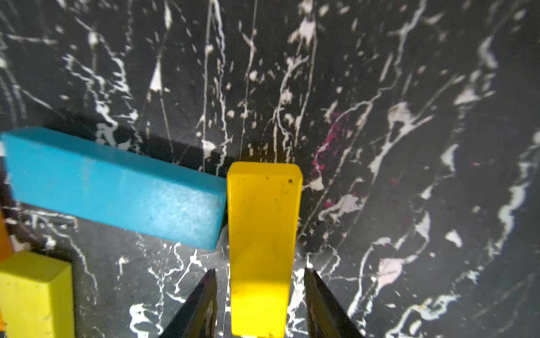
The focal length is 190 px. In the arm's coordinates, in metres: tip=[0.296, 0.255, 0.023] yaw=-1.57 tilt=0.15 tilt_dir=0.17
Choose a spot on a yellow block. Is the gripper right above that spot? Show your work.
Yellow block: at (263, 186)
Where the gripper would land: (263, 279)
Error right in the image: about 0.000 m
Error up in the image: about 0.050 m
Image right, in the arm's axes = (cos(yaw), sin(yaw)) = (cos(-1.57), sin(-1.57)) = (0.001, -1.000)
Image up, in the arm's axes = (-sin(yaw), cos(yaw)) = (1.000, 0.001)
Move = error right * image right + error up * image up = 0.000 * (0.001, -1.000) + 0.050 * (1.000, 0.001) = (0.050, 0.000) m
Goal = tip + move = (0.296, 0.255) + (0.050, 0.000) = (0.346, 0.255) m
Distance to move = sqrt(0.050^2 + 0.000^2) = 0.050 m
Lined up (within 0.02 m)? 0.050 >= 0.02, so no
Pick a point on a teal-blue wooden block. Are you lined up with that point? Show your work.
Teal-blue wooden block: at (83, 178)
Where the gripper would land: (263, 279)
Error right in the image: about -0.074 m
Error up in the image: about 0.051 m
Image right, in the arm's axes = (cos(yaw), sin(yaw)) = (cos(-1.57), sin(-1.57)) = (0.001, -1.000)
Image up, in the arm's axes = (-sin(yaw), cos(yaw)) = (1.000, 0.001)
Move = error right * image right + error up * image up = -0.074 * (0.001, -1.000) + 0.051 * (1.000, 0.001) = (0.051, 0.074) m
Goal = tip + move = (0.296, 0.255) + (0.051, 0.074) = (0.347, 0.329) m
Distance to move = sqrt(0.051^2 + 0.074^2) = 0.090 m
Lined up (within 0.02 m)? 0.090 >= 0.02, so no
